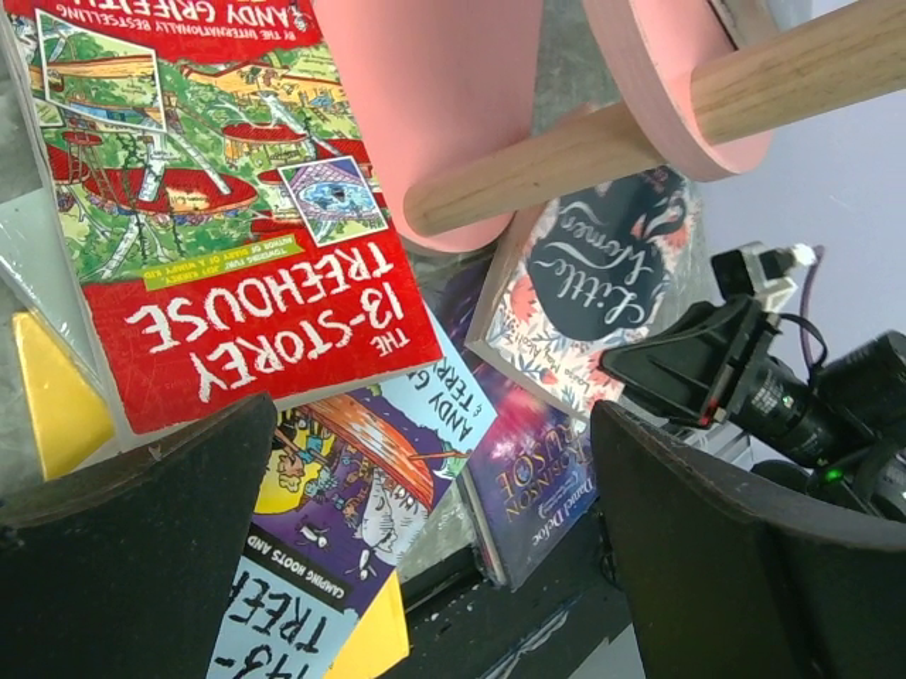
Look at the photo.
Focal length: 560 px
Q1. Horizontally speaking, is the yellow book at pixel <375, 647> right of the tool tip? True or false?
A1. False

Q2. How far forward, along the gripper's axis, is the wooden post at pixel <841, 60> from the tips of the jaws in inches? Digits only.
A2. 3.7

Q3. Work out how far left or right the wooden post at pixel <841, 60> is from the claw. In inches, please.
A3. right 4.9

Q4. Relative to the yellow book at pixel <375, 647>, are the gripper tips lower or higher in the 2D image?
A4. Higher

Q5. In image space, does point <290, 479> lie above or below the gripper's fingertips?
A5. Below

